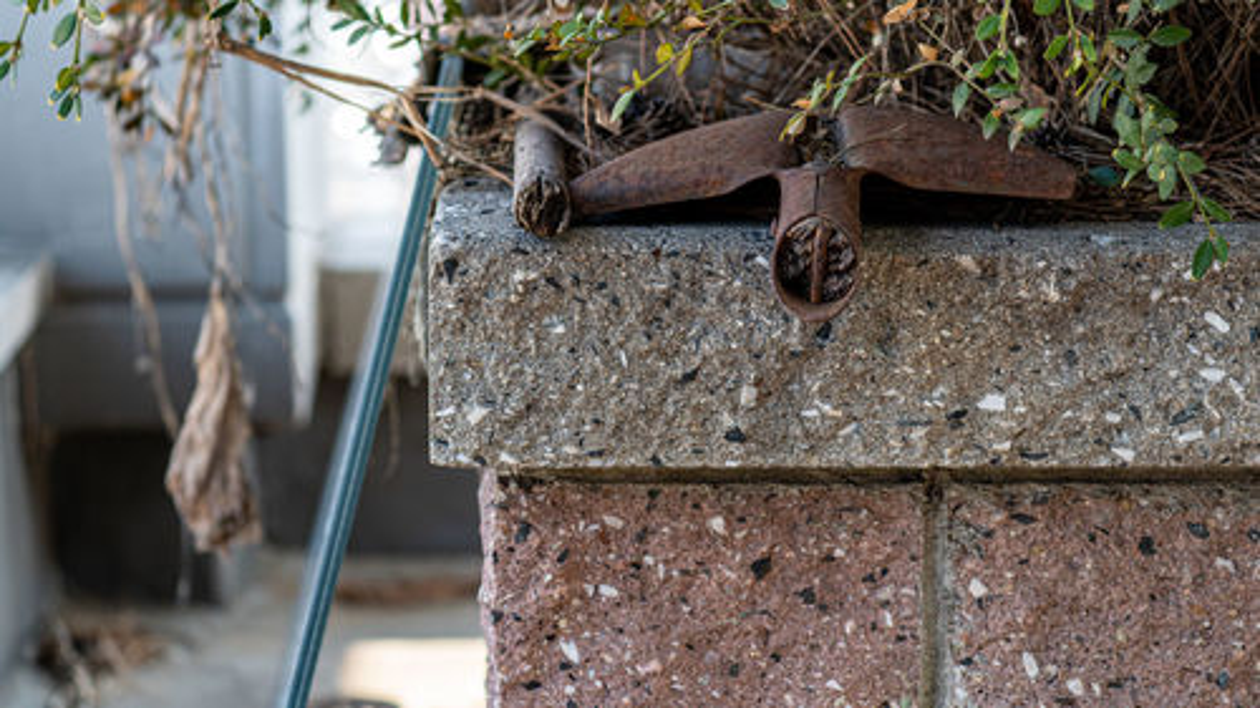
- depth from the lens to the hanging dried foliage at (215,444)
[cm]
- 217.8 cm.
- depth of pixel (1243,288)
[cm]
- 137.3 cm.
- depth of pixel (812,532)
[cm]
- 145.0 cm.
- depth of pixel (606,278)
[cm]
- 136.6 cm.
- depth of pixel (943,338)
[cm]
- 137.0 cm.
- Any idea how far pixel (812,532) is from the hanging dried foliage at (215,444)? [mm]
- 878 mm.
